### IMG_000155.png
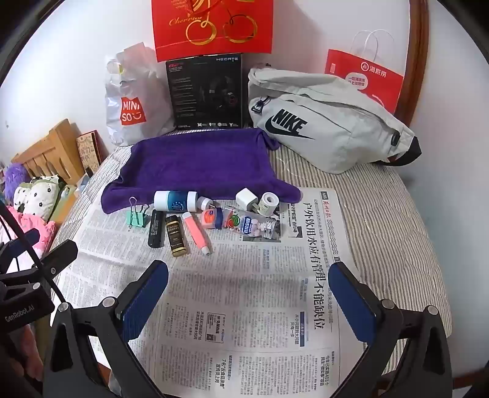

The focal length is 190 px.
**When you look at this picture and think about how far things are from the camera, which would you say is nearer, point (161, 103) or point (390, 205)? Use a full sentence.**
Looking at point (161, 103) and point (390, 205), the camera sits closer to point (390, 205).

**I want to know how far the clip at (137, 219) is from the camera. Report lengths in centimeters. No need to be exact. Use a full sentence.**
The range from the camera to the clip at (137, 219) is 30 centimetres.

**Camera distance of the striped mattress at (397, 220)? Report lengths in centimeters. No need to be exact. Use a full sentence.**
From the lens, the striped mattress at (397, 220) is about 31 centimetres away.

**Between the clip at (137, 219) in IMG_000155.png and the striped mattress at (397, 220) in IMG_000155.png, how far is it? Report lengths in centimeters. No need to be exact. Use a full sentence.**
A straight line from the striped mattress at (397, 220) in IMG_000155.png to the clip at (137, 219) in IMG_000155.png would be 52 centimetres long.

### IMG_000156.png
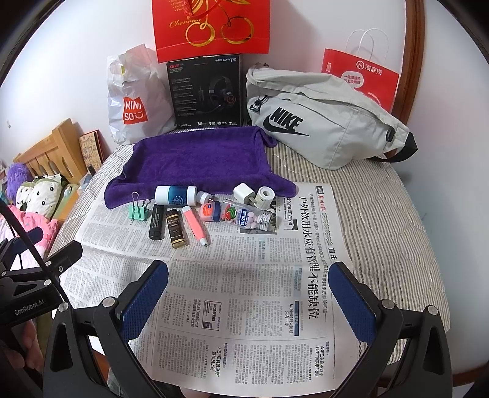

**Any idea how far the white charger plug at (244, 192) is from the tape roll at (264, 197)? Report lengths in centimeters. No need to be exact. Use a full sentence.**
The white charger plug at (244, 192) and the tape roll at (264, 197) sit about 4 centimetres from each other.

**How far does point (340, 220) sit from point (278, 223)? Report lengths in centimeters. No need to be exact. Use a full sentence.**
The straight-line distance between point (278, 223) and point (340, 220) is 12 centimetres.

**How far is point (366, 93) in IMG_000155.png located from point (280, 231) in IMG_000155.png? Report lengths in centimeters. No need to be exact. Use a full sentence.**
The distance from point (366, 93) in IMG_000155.png to point (280, 231) in IMG_000155.png is 46 centimetres.

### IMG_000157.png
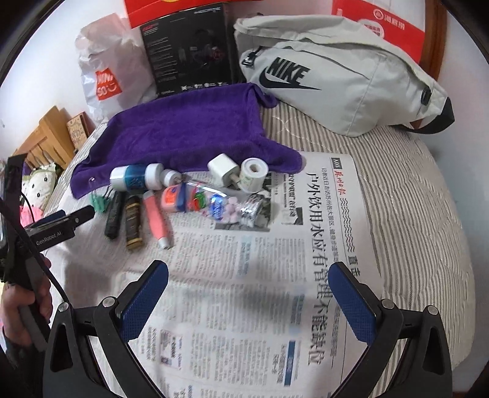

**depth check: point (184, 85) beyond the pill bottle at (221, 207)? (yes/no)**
yes

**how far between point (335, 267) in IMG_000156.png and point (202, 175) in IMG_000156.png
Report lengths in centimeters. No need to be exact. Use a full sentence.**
A straight line from point (335, 267) in IMG_000156.png to point (202, 175) in IMG_000156.png would be 34 centimetres long.

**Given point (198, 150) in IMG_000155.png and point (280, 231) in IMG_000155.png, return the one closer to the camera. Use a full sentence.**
Between point (280, 231) in IMG_000155.png and point (198, 150) in IMG_000155.png, the nearer to the camera turns out to be point (280, 231) in IMG_000155.png.

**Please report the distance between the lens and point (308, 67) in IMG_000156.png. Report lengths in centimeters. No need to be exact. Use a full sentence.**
Relative to the camera, point (308, 67) in IMG_000156.png sits at a depth of 44 centimetres.

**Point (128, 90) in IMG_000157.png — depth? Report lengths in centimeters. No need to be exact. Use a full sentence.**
The z-distance from the camera to point (128, 90) in IMG_000157.png is 33 centimetres.

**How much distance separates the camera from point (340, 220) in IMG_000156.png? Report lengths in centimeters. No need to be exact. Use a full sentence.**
From the lens, point (340, 220) in IMG_000156.png is about 31 centimetres away.

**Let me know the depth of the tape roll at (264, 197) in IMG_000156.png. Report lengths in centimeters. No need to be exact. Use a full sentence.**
Measured from the camera, the tape roll at (264, 197) in IMG_000156.png is 31 centimetres away.

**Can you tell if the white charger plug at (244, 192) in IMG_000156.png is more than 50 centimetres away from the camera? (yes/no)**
no

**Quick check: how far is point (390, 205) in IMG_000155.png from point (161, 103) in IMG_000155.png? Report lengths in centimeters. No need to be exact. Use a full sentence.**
The segment joining point (390, 205) in IMG_000155.png and point (161, 103) in IMG_000155.png has a length of 66 centimetres.

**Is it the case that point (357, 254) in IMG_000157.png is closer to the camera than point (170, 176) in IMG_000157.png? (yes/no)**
yes

